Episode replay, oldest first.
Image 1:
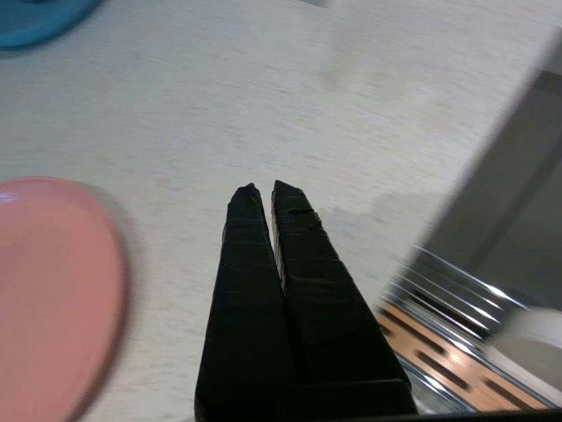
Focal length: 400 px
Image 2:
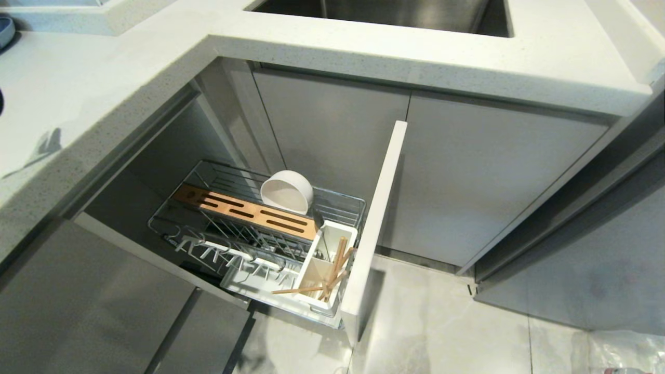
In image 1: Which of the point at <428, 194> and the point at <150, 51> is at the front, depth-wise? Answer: The point at <428, 194>
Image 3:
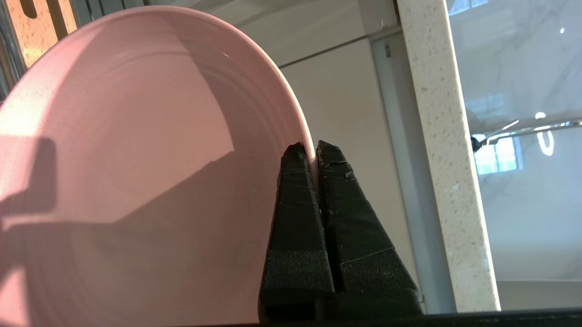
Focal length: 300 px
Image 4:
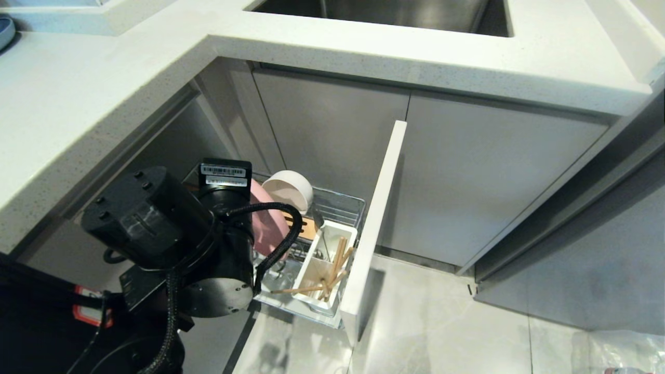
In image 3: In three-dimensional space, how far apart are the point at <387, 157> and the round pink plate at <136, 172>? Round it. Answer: About 10 inches
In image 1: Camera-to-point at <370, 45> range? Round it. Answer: About 12 inches
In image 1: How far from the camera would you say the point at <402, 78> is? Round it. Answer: About 12 inches
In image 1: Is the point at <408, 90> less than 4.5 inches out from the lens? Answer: No
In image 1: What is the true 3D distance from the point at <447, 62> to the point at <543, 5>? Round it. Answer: About 3 inches
